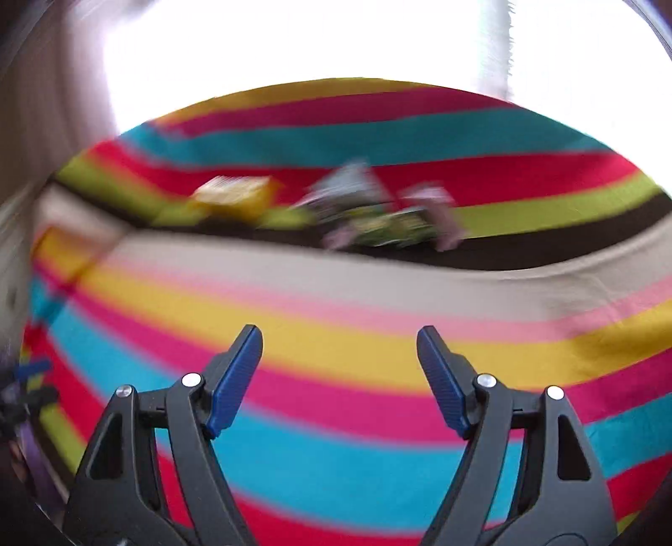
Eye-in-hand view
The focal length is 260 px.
Q: How far does the green packet at (391, 225) lie from the point of view of this shot? Report lengths in cm.
A: 29.4
Q: Estimate how far from the lens the yellow packet at (235, 198) is. Report lengths in cm.
A: 33.4
Q: checking depth order, the surface at (261, 82) or the surface at (449, 388) nearer the camera?
A: surface at (449, 388)
